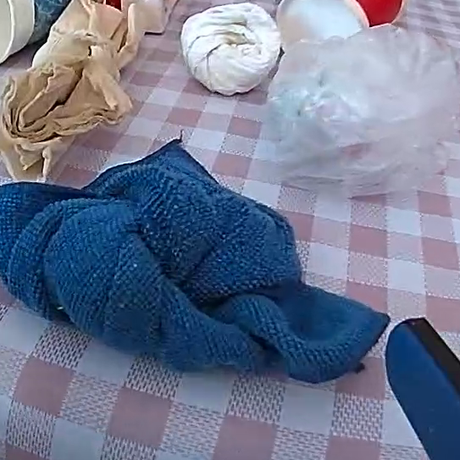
For a narrow frame that holds only half the photo, right or left, which half should go in so the beige rag at 66,96 is included? left
If a sheet were pulled sideways across the picture so it covered the white wad at 231,49 before the tipped white cup at 7,2, which side would it come from, left or right? right
In image pixel coordinates, with x growing rightward, does the beige rag at 66,96 have a larger x value than the white wad at 231,49? no
If the gripper ignored the item closer to the image's bottom edge, which of the beige rag at 66,96 or the tipped white cup at 7,2 would it pick? the tipped white cup
